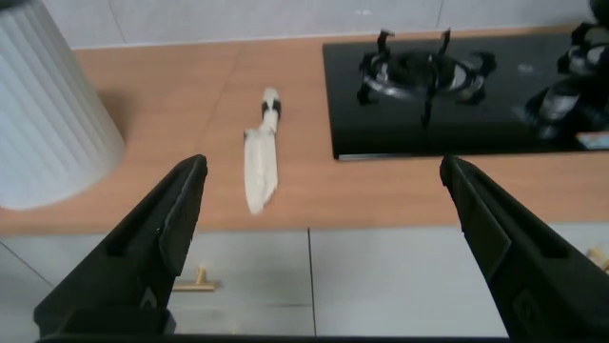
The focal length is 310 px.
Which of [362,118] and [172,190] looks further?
[362,118]

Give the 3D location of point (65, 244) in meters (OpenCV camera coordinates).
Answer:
(-0.318, 0.100, 0.414)

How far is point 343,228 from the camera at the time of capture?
0.340 metres

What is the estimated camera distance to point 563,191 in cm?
34.5

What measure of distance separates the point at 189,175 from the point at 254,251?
0.292 meters

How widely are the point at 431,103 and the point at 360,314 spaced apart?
364 millimetres

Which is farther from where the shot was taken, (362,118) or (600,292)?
(362,118)

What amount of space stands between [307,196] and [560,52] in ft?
1.994

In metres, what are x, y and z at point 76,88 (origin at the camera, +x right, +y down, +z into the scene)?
(-0.265, -0.096, 0.362)

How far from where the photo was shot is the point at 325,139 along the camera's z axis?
0.426 metres

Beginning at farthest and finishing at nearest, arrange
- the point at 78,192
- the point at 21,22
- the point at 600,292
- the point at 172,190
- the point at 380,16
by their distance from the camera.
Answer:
the point at 380,16
the point at 78,192
the point at 21,22
the point at 172,190
the point at 600,292

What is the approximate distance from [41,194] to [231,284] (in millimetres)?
266

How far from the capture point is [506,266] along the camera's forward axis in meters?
0.086

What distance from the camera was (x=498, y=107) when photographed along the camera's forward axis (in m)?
0.463

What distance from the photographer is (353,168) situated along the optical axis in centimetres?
38.2

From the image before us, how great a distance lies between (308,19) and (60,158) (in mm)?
634

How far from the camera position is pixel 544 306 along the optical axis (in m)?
0.071

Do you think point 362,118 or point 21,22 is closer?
point 21,22

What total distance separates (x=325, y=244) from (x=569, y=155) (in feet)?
1.061

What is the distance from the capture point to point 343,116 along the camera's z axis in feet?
1.507

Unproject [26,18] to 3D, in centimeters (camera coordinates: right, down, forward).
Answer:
(-27.1, -14.9, 30.3)

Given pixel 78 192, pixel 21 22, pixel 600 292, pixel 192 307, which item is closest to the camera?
pixel 600 292

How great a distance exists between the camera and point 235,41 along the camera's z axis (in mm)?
707
